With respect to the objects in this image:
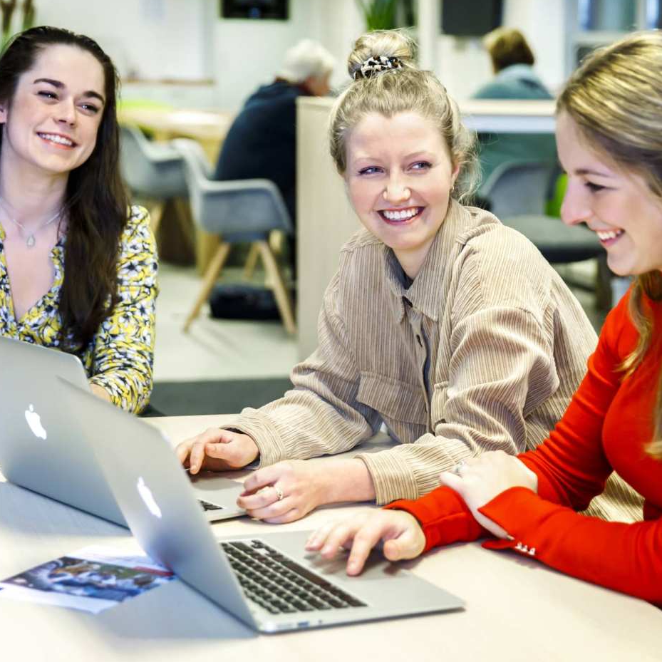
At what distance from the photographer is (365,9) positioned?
28.3 feet

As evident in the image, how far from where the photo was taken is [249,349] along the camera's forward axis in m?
5.21

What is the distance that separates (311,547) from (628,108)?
1.83ft

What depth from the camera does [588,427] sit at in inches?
55.0

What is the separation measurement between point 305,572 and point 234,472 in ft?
1.37

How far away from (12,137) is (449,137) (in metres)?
0.94

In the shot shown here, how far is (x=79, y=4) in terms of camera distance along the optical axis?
9.84 metres

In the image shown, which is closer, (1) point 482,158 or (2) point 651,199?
(2) point 651,199

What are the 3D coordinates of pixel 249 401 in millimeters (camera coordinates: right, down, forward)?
(-297, 256, 3941)

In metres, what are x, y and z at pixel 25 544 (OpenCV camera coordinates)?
(-0.34, 0.24, 1.22)

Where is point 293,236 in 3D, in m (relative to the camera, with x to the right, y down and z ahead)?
(-0.21, -0.53, 6.06)

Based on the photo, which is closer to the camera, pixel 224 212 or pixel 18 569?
pixel 18 569

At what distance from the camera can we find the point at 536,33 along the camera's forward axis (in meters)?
7.45

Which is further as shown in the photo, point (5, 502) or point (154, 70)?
point (154, 70)

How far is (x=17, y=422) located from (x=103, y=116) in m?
1.04

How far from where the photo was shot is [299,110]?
14.7 ft

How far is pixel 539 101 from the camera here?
17.0 feet

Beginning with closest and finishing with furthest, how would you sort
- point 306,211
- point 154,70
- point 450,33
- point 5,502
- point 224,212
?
point 5,502 → point 306,211 → point 224,212 → point 450,33 → point 154,70

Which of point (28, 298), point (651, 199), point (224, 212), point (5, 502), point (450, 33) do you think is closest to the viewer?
point (651, 199)

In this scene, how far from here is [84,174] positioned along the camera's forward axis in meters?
2.19

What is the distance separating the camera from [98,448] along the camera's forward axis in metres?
1.10

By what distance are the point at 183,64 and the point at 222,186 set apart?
17.4 feet

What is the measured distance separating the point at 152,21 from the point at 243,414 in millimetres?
9117
